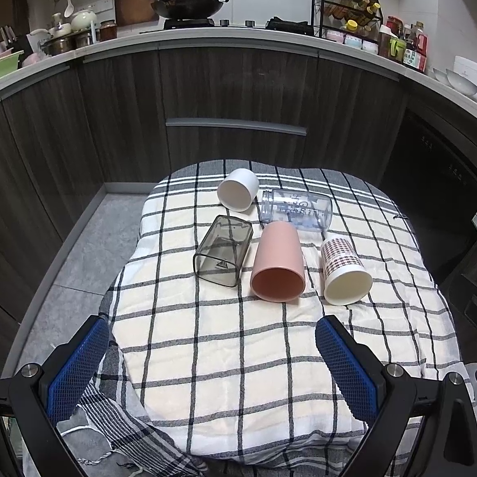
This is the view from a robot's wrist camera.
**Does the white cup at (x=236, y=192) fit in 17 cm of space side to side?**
Yes

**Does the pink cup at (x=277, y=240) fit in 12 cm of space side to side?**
Yes

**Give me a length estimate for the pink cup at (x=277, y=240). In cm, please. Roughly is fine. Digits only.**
12

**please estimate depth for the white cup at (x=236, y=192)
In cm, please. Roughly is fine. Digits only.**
45

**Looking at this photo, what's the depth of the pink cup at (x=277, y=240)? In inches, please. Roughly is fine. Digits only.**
14

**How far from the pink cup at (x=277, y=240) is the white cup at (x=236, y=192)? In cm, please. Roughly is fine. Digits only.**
15

